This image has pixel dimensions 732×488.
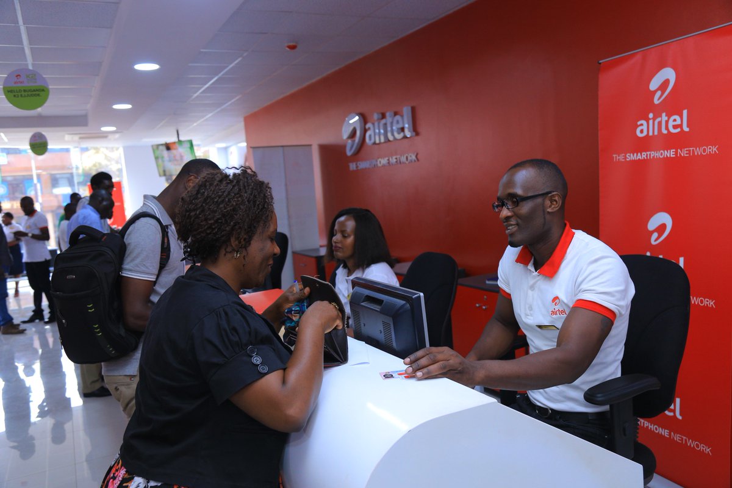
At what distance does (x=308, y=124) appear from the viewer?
7.54 metres

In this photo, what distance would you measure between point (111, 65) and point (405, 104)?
9.60ft

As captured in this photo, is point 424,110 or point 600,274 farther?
point 424,110

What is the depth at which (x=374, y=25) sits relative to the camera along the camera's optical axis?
4.91m

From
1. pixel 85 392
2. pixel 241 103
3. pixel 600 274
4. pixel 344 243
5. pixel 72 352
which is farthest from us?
pixel 241 103

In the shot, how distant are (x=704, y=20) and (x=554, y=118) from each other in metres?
1.11

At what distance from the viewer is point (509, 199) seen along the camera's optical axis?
195 centimetres

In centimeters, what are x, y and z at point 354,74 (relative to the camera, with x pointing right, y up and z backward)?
(-14, 193, -625)

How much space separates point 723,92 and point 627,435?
62.7 inches

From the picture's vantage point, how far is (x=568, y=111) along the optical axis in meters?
3.66

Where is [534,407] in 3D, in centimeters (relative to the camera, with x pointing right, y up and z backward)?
(62, -60, -202)

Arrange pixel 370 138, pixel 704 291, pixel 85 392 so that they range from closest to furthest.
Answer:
pixel 704 291 → pixel 85 392 → pixel 370 138

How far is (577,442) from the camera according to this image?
1.27 meters

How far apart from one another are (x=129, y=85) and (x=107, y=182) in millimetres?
1443

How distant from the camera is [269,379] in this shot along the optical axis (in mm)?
1185

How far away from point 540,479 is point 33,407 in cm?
471

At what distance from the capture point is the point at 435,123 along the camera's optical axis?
16.4 feet

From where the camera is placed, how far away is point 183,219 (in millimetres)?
1372

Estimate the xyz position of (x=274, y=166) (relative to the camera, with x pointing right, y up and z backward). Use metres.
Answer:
(-1.17, 0.99, -7.02)

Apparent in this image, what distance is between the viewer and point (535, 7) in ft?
12.5

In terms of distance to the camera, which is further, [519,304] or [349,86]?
[349,86]

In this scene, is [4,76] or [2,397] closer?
[2,397]

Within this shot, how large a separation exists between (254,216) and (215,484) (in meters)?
0.64
